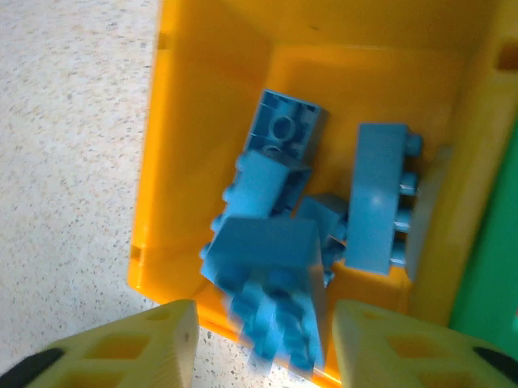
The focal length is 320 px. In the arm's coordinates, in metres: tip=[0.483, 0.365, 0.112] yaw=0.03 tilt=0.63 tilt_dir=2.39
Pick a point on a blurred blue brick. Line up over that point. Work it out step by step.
Blurred blue brick: pixel (271, 291)
Where the gripper would land: (264, 314)
Gap right in the picture ≈ 0.004 m
Gap up in the picture ≈ 0.009 m
Picture right, in the arm's axes = (cos(yaw), sin(yaw)) = (cos(0.03), sin(0.03)) = (1.000, 0.030)
Picture up, in the arm's axes = (-sin(yaw), cos(yaw)) = (-0.030, 1.000)
Move = gap right · picture right + gap up · picture up = 0.004 · (1.000, 0.030) + 0.009 · (-0.030, 1.000) = (0.004, 0.009) m
New position = tip + move = (0.483, 0.365) + (0.004, 0.009) = (0.487, 0.374) m
Length of the move = √(0.004² + 0.009²) = 0.010 m
Already lined up (within 0.02 m)? 0.010 < 0.02, so yes
